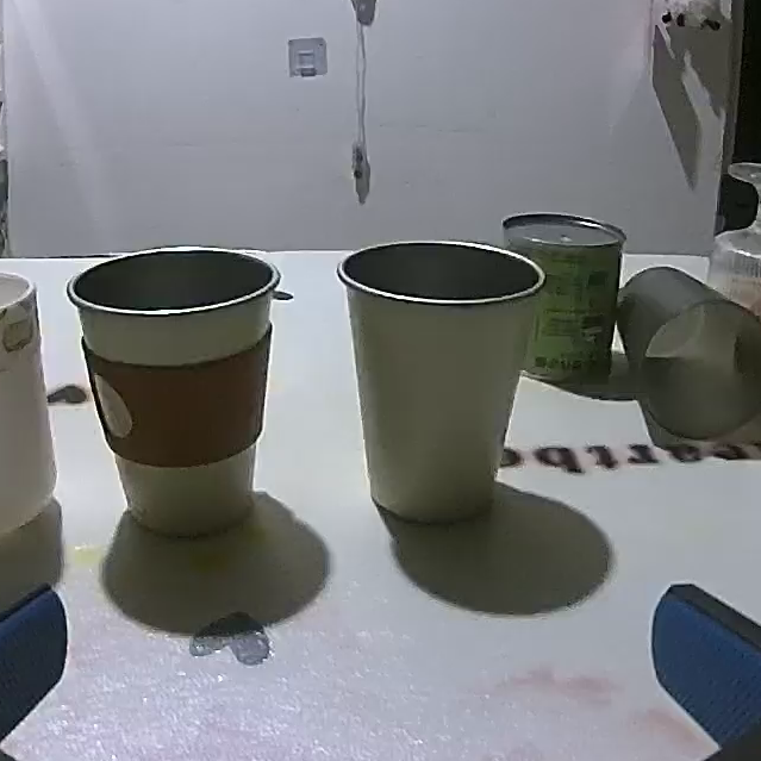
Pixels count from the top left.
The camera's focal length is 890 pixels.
<question>Numbering the items starting from the image's right edge, which gets number 1, the grey cup at [693, 350] or the plain metal cup at [436, 379]?</question>
<answer>the grey cup</answer>
<question>If you tore the picture into two strips with a vertical tear separating the grey cup at [693, 350] from the plain metal cup at [436, 379], which strip would the grey cup at [693, 350] be on, the left or right strip?</question>
<answer>right</answer>
